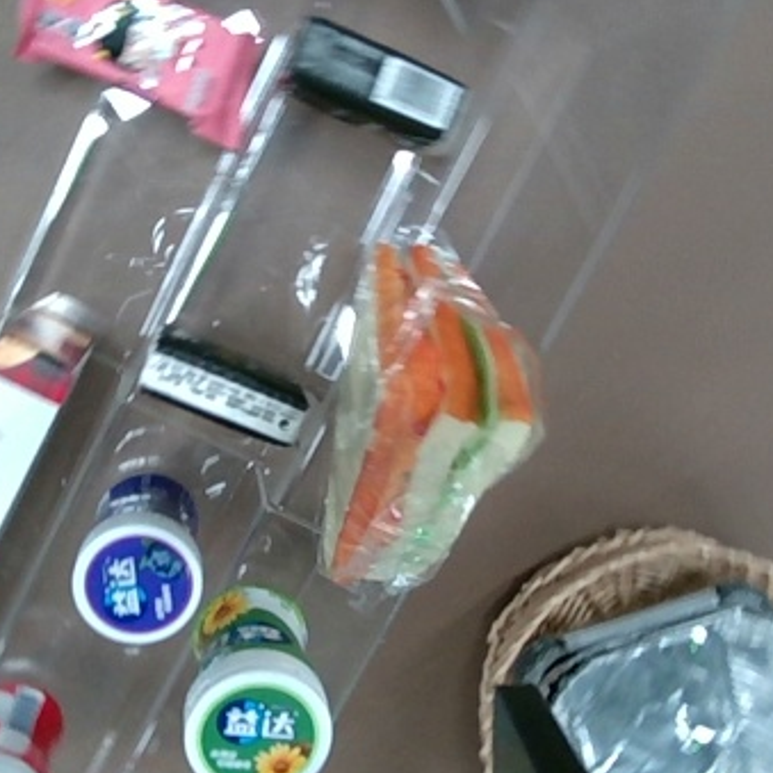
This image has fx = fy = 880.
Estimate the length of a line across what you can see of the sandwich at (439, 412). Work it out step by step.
True size ≈ 13.6 cm
Opposite edges: (413, 584), (462, 266)
Size in pixels = √((462 − 413)² + (584 − 266)²) = 322 px
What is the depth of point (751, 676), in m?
0.516
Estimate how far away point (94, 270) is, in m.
0.511
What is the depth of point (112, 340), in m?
0.519
